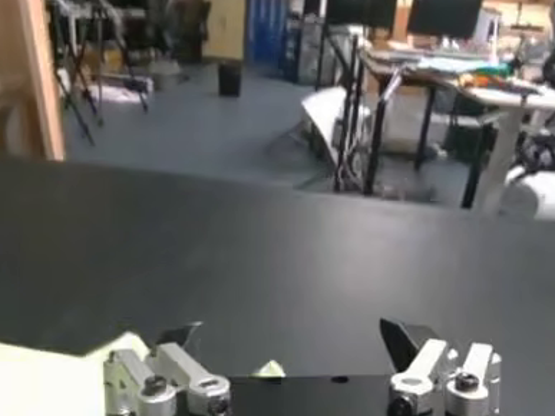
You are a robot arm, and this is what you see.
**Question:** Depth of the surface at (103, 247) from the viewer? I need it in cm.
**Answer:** 42.0 centimeters.

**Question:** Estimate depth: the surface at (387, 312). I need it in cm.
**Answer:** 36.3 centimeters.

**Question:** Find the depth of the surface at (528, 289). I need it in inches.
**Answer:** 16.0 inches.

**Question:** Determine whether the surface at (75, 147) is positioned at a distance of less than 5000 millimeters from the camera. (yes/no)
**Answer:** Yes.

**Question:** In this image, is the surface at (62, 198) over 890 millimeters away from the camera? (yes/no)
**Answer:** No.

